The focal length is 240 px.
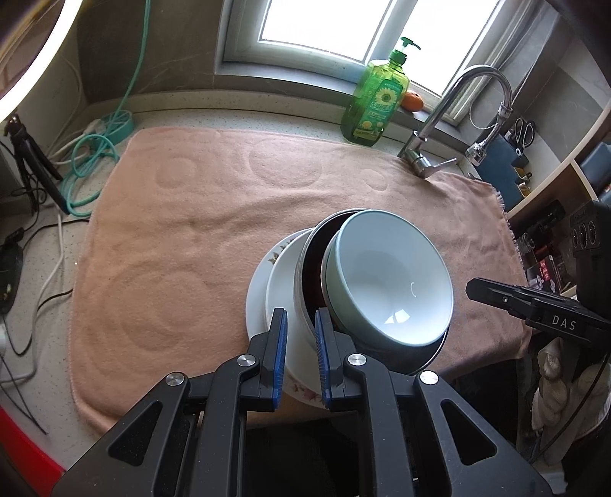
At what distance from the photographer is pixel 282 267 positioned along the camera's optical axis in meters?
0.209

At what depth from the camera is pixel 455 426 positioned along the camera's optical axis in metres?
0.047

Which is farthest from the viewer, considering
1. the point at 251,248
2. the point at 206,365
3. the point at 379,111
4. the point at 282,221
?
the point at 379,111

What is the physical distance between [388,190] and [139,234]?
1.286 feet

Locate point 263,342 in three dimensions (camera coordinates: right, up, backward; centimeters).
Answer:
(-1.6, -3.7, -9.4)

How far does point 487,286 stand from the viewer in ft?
0.477

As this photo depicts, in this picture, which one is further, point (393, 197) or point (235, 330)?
point (393, 197)

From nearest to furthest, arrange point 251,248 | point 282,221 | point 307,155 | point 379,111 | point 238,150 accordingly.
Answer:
point 251,248, point 282,221, point 238,150, point 307,155, point 379,111

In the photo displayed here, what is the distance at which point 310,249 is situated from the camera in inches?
6.45

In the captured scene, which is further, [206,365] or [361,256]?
[206,365]

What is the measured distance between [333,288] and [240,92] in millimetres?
492

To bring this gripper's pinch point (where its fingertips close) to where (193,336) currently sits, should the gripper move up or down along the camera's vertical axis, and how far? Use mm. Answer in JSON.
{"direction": "down", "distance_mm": 48}

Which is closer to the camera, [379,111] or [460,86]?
[460,86]

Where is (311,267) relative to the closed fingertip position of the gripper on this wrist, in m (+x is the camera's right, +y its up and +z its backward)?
(0.007, 0.026, -0.029)

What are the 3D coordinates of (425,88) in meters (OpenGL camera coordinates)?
(0.423, 0.563, -0.567)

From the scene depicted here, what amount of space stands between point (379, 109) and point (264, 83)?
0.255 meters

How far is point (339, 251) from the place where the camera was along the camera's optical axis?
0.143 m

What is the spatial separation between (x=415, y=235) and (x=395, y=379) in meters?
0.143

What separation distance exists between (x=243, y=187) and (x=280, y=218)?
0.227ft

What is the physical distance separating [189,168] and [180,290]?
0.598ft

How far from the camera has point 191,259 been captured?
244 mm

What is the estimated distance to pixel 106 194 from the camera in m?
0.235

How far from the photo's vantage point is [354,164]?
1.299ft

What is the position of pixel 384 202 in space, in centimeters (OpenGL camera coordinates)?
(13.8, 8.6, -36.6)

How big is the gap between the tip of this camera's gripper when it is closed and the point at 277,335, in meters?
0.035

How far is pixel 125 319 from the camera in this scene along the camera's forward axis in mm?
192

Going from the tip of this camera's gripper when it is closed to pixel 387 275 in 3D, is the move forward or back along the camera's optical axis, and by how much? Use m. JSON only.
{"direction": "forward", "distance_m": 0.051}
